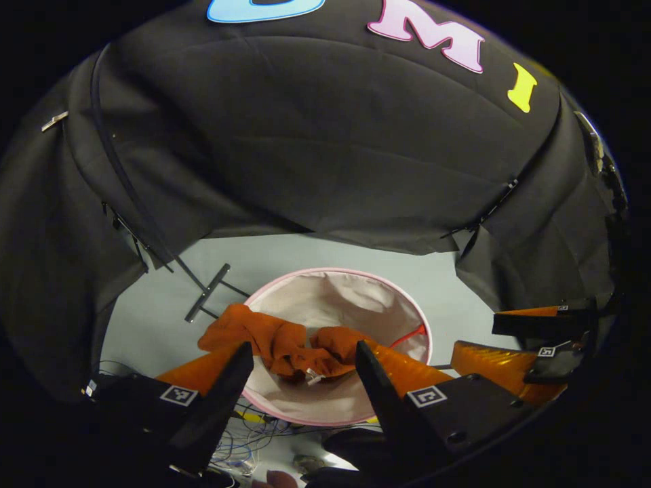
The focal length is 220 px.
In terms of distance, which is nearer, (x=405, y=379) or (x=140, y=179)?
(x=405, y=379)

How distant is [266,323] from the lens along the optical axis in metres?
0.33

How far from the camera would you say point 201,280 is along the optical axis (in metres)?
0.84

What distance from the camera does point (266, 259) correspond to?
93.5 centimetres

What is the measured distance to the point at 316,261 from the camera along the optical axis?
957 mm

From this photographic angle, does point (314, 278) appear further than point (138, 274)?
No

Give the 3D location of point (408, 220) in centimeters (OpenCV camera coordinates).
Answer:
(35.3, -11.2, 86.8)

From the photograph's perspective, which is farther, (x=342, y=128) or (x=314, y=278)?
(x=342, y=128)

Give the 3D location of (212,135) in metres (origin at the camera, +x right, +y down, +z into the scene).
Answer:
(-0.298, -0.338, 0.461)

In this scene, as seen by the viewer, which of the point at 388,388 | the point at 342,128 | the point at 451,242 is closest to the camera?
the point at 388,388

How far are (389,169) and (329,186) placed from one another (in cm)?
20.2

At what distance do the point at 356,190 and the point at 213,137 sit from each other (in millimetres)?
483

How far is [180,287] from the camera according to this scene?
0.81 metres

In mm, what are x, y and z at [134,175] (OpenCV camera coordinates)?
(-668, -288, 506)

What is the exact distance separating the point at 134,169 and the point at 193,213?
334 millimetres

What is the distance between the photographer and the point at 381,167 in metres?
0.62

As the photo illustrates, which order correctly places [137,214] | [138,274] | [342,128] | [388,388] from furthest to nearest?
1. [138,274]
2. [137,214]
3. [342,128]
4. [388,388]

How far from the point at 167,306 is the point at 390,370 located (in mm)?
1015

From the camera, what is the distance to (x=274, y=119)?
44.5cm

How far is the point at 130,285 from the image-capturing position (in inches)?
30.13

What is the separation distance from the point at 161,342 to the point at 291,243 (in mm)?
811

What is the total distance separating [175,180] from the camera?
1.902 ft

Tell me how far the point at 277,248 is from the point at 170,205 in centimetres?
51.9
